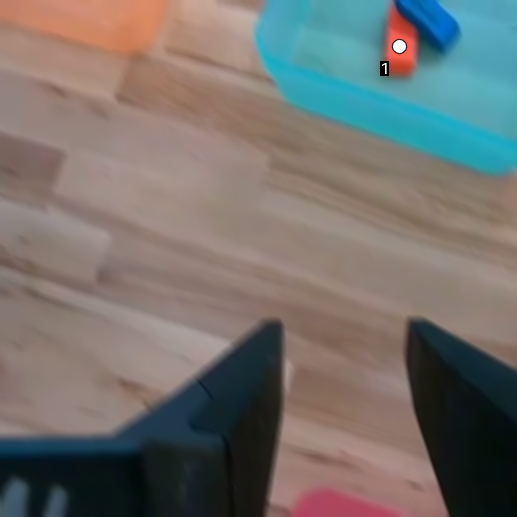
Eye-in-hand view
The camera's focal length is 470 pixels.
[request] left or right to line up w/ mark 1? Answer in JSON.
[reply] {"answer": "right"}
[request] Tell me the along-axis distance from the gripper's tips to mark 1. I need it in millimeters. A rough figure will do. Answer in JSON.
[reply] {"answer_mm": 251}
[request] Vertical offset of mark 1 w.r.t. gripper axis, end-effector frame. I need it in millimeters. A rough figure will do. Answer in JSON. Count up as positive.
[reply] {"up_mm": 80}
